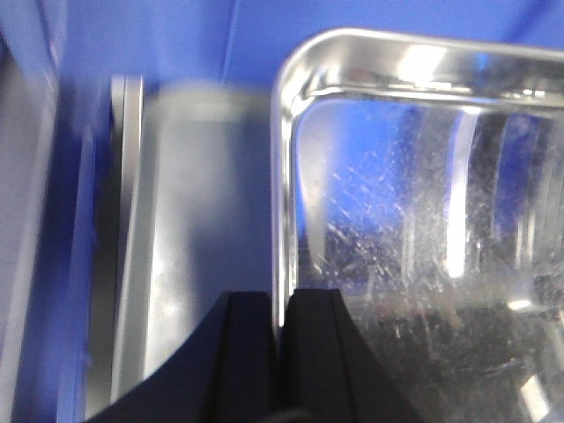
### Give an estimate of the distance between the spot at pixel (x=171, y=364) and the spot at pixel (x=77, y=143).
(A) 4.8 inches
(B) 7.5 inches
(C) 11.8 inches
B

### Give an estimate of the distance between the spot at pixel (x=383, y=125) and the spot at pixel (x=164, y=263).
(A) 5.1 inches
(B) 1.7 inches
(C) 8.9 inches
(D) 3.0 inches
A

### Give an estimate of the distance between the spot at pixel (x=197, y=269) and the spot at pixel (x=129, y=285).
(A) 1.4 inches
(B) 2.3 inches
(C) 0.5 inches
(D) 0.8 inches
A

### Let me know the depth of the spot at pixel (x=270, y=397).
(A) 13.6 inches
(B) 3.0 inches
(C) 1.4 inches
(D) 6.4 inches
B

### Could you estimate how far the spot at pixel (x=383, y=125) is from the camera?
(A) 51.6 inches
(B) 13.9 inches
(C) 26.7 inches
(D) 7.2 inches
D

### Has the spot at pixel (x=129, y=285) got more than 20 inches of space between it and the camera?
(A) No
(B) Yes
A

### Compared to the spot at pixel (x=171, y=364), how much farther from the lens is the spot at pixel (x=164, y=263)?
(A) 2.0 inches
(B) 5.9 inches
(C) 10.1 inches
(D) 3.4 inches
B

